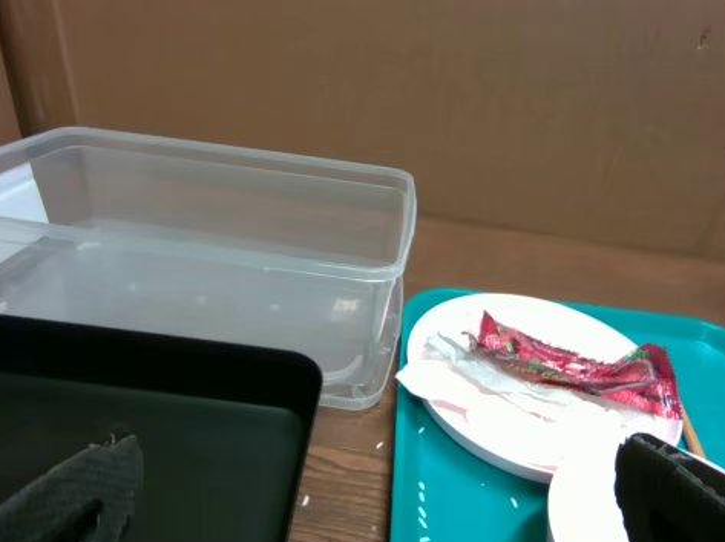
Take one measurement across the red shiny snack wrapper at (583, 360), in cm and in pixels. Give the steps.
Real span ≈ 13.1 cm
Endpoints: (479, 334), (676, 385)
Span in the image = √((676 - 479)² + (385 - 334)²) = 203 px
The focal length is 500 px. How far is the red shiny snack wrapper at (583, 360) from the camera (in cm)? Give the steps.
Distance = focal length · real span / span in the image = 500 · 13.1 / 203 = 32.3 cm
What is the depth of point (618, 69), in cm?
51.7
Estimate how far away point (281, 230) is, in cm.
46.4
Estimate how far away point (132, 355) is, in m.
0.305
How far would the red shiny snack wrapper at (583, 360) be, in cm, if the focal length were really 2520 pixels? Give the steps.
Distance = focal length · real span / span in the image = 2520 · 13.1 / 203 = 162.6 cm
